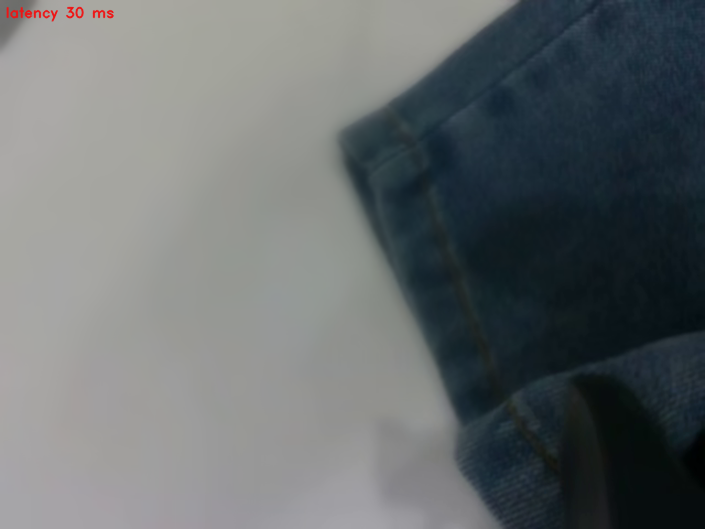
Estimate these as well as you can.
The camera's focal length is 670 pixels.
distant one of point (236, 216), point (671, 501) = Point (236, 216).
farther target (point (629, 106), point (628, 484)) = Point (629, 106).
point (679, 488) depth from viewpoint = 8.8 centimetres.
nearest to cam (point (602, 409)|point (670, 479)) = Point (670, 479).
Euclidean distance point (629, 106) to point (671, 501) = 13.3 centimetres.
